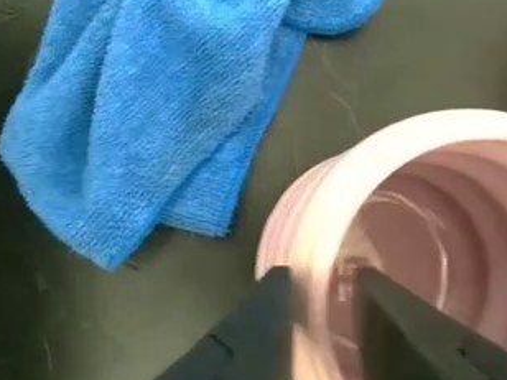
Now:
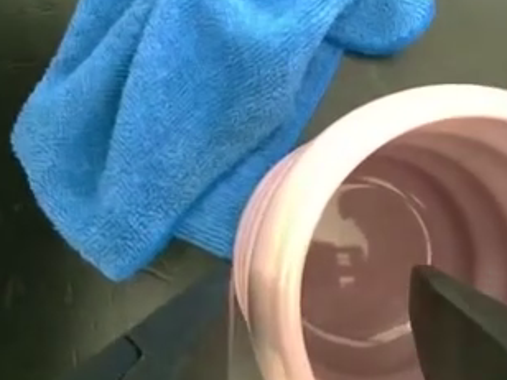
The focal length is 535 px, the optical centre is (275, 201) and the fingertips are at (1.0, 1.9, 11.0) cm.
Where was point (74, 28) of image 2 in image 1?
[48, 39]
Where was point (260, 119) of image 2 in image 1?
[231, 104]
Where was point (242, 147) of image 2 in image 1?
[218, 133]
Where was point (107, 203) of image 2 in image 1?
[92, 196]
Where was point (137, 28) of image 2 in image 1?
[105, 32]
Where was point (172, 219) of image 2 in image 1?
[155, 206]
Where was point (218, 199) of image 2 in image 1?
[198, 184]
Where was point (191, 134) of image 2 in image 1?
[167, 124]
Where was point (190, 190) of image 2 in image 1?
[170, 177]
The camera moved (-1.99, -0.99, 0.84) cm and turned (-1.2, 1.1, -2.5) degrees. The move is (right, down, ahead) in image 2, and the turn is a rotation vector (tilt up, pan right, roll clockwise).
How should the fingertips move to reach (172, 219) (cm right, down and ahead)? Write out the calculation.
Same point in image 1: (155, 206)
Lens distortion: small
Without the rotation = (155, 206) rotated by (1.2, -1.1, 2.5) degrees = (144, 189)
Disparity in y = 189 - 219 = -30 px
Pixels from centre = 189 - 201 = -12 px
Depth = (focal length * move down - pixels from centre * move ahead) / disparity = (535 * (-0.99) - (-12) * 0.84) / (-30) = (-529.65 - (-10.08)) / (-30) = -519.57 / (-30) = 17.3 cm
Right of the camera = (x - centre x) * depth / focal length = (172 - 275) * 17.3 / 535 = -3.3 cm
Down from the camera = (y - centre y) * depth / focal length = (219 - 201) * 17.3 / 535 = 0.6 cm
Offset = (right, down, depth) - fingertips = (-3.3, 0.6, 17.3) - (1.0, 1.9, 11.0) = (-4.3, -1.3, 6.3) cm
Is that point where the fingertips would close? no
